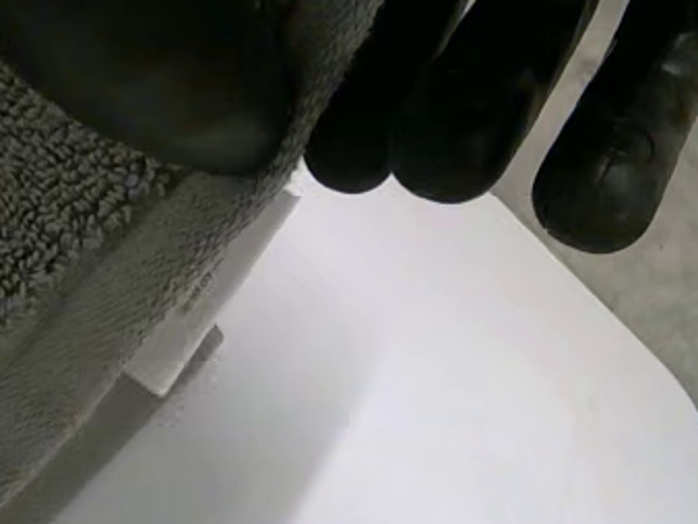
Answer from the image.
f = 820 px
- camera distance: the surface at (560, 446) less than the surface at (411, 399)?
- No
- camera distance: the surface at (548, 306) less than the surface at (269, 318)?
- No
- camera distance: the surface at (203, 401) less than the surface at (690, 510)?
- Yes
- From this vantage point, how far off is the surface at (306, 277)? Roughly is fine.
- Somewhere near 334mm.
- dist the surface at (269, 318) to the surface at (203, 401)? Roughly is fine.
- ~55mm
